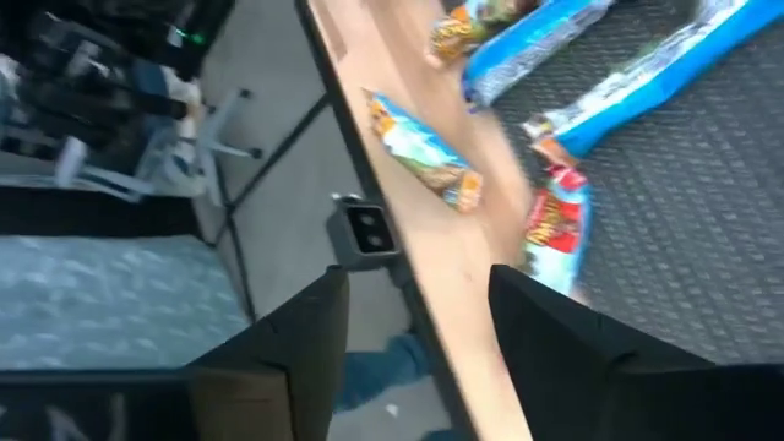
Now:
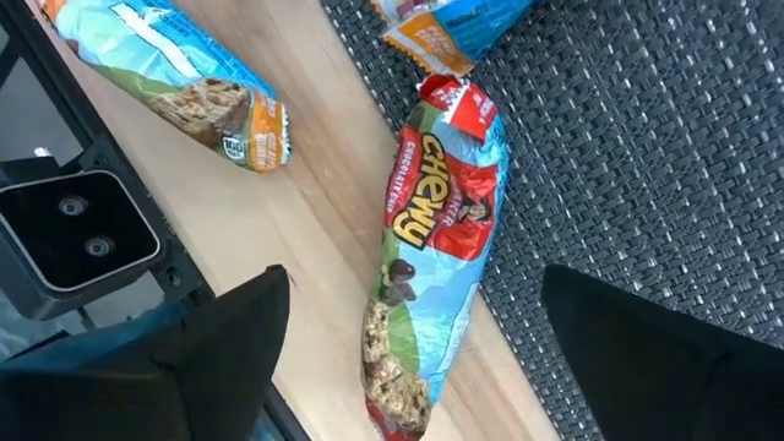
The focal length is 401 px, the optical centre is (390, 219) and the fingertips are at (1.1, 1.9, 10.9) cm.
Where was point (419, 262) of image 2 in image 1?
[541, 254]
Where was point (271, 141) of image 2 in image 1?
[471, 194]
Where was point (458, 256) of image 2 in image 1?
[561, 251]
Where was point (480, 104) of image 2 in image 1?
[577, 177]
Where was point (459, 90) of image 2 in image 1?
[566, 170]
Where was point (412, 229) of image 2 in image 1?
[538, 238]
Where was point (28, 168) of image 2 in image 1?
[351, 200]
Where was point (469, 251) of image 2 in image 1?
[567, 248]
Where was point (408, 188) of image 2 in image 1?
[538, 217]
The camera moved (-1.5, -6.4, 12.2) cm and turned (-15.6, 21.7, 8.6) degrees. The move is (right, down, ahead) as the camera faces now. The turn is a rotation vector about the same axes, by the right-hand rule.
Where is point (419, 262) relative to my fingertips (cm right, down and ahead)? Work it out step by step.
Same point in image 1: (541, 254)
Lens distortion: small
With the camera's turn undone = (541, 254) rotated by (15.6, -21.7, -8.6) degrees = (379, 133)
Shift in y = 133 - 262 = -129 px
Pixels from centre = 133 - 219 = -86 px
Depth = (focal length * move down - pixels from centre * move ahead) / shift = (401 * (-6.4) - (-86) * 12.2) / (-129) = (-2566.4 - (-1049.2)) / (-129) = -1517.2 / (-129) = 11.8 cm
Right of the camera = (x - centre x) * depth / focal length = (419 - 390) * 11.8 / 401 = 0.9 cm
Down from the camera = (y - centre y) * depth / focal length = (262 - 219) * 11.8 / 401 = 1.3 cm
Offset = (right, down, depth) - fingertips = (0.9, 1.3, 11.8) - (1.1, 1.9, 10.9) = (-0.2, -0.6, 0.9) cm
Would closing now pinch that exact spot? maybe
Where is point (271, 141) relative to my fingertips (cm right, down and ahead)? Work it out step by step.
Same point in image 1: (471, 194)
Lens distortion: small
With the camera's turn undone = (471, 194) rotated by (15.6, -21.7, -8.6) degrees = (303, 78)
Shift in y = 78 - 141 = -63 px
Pixels from centre = 78 - 219 = -141 px
Depth = (focal length * move down - pixels from centre * move ahead) / shift = (401 * (-6.4) - (-141) * 12.2) / (-63) = (-2566.4 - (-1720.2)) / (-63) = -846.2 / (-63) = 13.4 cm
Right of the camera = (x - centre x) * depth / focal length = (271 - 390) * 13.4 / 401 = -4.0 cm
Down from the camera = (y - centre y) * depth / focal length = (141 - 219) * 13.4 / 401 = -2.6 cm
Offset = (right, down, depth) - fingertips = (-4.0, -2.6, 13.4) - (1.1, 1.9, 10.9) = (-5.1, -4.5, 2.5) cm
Would closing now pinch that exact spot? no
